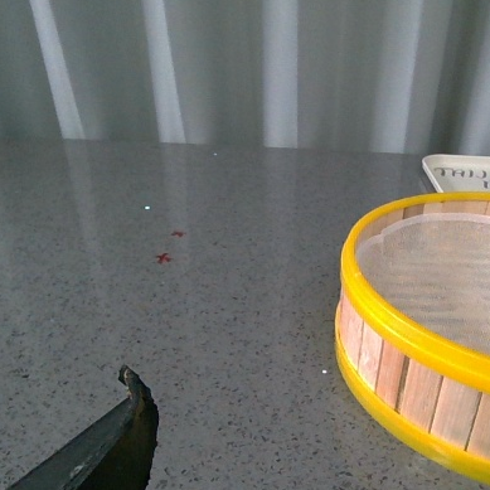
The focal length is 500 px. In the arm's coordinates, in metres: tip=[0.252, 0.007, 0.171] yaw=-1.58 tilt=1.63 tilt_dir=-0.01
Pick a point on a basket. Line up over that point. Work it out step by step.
Basket: at (486, 413)
Going straight down, the gripper lands: below the image
Offset right in the image ~ 0.066 m
Offset up in the image ~ 0.091 m
Image right, in the arm's axes = (cos(yaw), sin(yaw)) = (cos(-1.58), sin(-1.58)) = (-0.009, -1.000)
Image up, in the arm's axes = (-sin(yaw), cos(yaw)) = (1.000, -0.009)
Move = offset right * image right + offset up * image up = 0.066 * (-0.009, -1.000) + 0.091 * (1.000, -0.009) = (0.090, -0.067) m
Target = tip + move = (0.252, 0.007) + (0.090, -0.067) = (0.342, -0.060) m
Length of the move = sqrt(0.090**2 + (-0.067)**2) = 0.112 m
Lined up before moving (within 0.02 m)? 0.112 >= 0.02, so no
